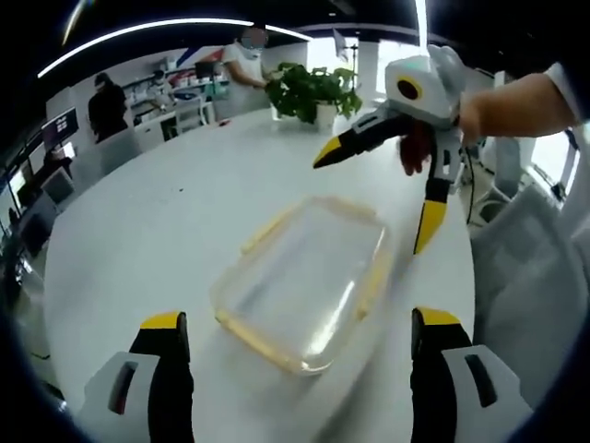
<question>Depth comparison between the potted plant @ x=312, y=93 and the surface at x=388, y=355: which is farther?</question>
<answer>Looks like the potted plant @ x=312, y=93.</answer>
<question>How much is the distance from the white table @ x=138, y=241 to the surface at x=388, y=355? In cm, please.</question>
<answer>My estimate is 40.7 cm.</answer>
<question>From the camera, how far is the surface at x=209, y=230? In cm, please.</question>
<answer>Looks like 28.7 cm.</answer>
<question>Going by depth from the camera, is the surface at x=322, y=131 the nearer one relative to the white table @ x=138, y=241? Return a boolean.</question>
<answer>false</answer>
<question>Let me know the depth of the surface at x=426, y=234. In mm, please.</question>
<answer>About 140 mm.</answer>
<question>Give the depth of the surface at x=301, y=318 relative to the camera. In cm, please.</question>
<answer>About 18.8 cm from the camera.</answer>
